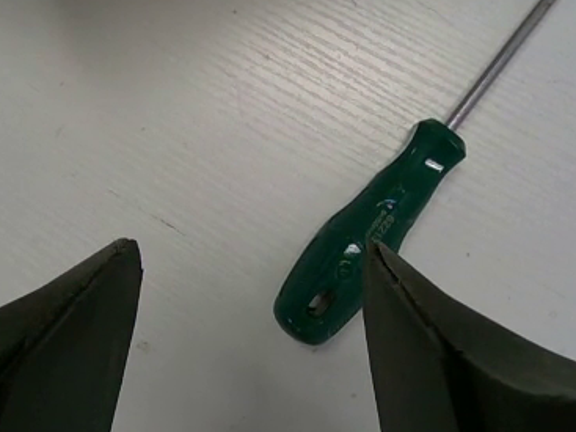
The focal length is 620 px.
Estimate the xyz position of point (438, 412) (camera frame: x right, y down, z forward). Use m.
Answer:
(0.021, 0.027, 0.085)

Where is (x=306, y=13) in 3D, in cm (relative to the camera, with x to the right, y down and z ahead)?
(0.8, -8.4, 25.0)

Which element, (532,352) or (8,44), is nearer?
(532,352)

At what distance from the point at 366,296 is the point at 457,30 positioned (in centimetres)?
14.6

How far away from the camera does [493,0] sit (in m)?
0.25

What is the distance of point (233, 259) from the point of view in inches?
10.05

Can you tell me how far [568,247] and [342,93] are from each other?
11.0 cm

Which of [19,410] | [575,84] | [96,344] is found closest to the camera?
[19,410]

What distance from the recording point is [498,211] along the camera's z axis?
249 mm

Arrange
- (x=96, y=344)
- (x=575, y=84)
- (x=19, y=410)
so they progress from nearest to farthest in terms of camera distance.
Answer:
(x=19, y=410)
(x=96, y=344)
(x=575, y=84)

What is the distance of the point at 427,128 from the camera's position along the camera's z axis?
23.1 cm

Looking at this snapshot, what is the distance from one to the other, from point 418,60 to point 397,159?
0.149ft

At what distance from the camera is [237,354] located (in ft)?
0.84

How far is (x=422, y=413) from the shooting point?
9.4cm

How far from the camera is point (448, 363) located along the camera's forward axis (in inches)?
3.21

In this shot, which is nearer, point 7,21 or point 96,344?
point 96,344

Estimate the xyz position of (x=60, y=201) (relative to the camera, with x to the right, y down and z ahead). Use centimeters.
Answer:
(-9.7, -0.6, 25.8)

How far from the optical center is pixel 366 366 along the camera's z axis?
0.25 metres

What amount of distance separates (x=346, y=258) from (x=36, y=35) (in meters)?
0.16

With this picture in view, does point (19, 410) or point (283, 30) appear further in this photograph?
point (283, 30)

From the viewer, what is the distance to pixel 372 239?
22.9 centimetres

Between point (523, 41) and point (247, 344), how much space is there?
167 mm

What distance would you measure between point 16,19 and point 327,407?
210mm
